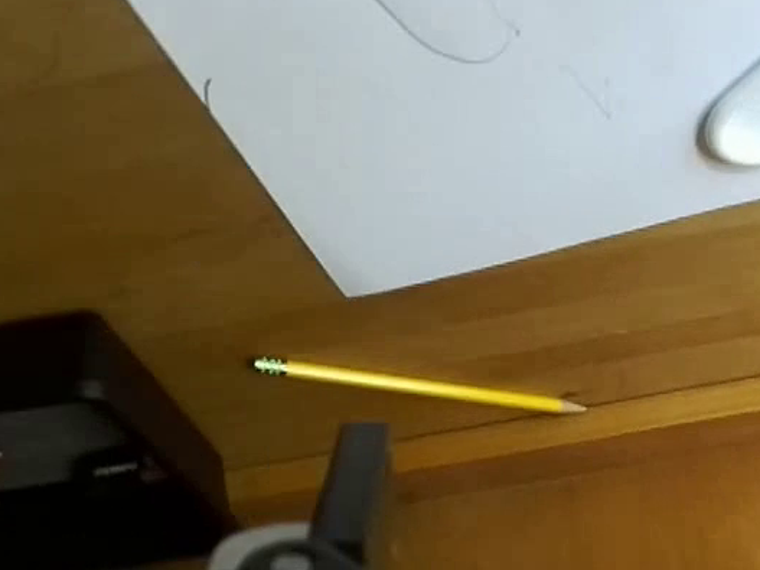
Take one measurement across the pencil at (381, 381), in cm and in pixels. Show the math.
True size ≈ 17.9 cm
Endpoints: (251, 363), (588, 411)
Size in the image = √((588 - 251)² + (411 - 363)²) = 340 px
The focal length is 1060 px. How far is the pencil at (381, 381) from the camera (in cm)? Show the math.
Depth = focal length · true size / size in the image = 1060 · 17.9 / 340 = 55.8 cm
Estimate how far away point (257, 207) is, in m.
0.41
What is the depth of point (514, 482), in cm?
58.8
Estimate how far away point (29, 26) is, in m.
0.32
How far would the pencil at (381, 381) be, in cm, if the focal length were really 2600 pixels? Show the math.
Depth = focal length · true size / size in the image = 2600 · 17.9 / 340 = 136.9 cm
